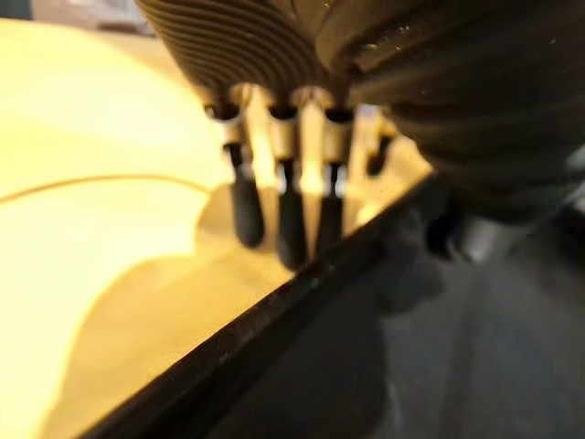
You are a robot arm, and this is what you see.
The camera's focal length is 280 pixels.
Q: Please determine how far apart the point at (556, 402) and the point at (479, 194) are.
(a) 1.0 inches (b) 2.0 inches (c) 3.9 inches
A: (c)
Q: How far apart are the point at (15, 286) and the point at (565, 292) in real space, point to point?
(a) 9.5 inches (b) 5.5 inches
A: (a)
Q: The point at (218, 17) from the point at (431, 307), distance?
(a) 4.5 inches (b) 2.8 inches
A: (a)
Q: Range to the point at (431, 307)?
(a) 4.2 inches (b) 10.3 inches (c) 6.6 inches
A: (a)
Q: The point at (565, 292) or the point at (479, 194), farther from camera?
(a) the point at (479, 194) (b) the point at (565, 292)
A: (b)
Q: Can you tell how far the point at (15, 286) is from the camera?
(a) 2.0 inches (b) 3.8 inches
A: (b)
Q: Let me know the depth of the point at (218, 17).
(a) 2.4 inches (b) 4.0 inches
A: (a)
